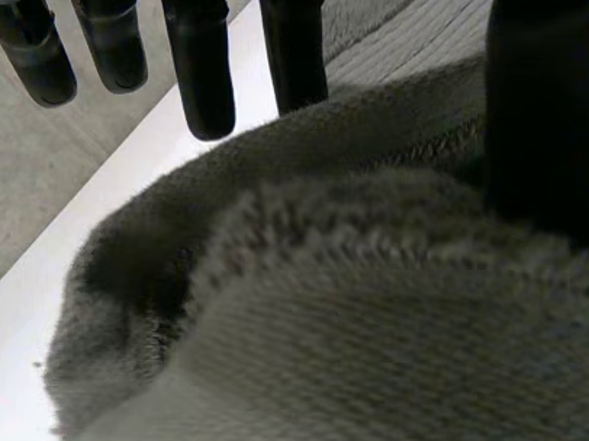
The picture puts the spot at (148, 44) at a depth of 657 millimeters.
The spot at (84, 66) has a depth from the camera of 616 millimeters.
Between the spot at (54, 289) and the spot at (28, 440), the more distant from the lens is the spot at (54, 289).
